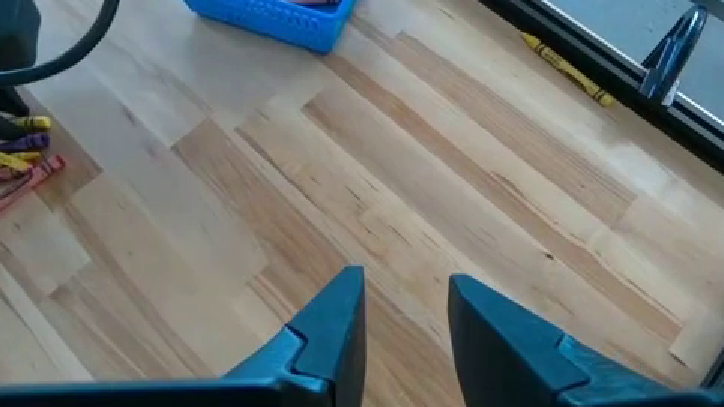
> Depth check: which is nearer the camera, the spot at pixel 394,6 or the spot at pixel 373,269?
spot at pixel 373,269
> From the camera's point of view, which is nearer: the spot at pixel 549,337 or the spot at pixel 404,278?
spot at pixel 549,337
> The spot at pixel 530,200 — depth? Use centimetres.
35.3
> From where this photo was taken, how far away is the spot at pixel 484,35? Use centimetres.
40.7
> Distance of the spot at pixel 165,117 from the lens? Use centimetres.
37.4
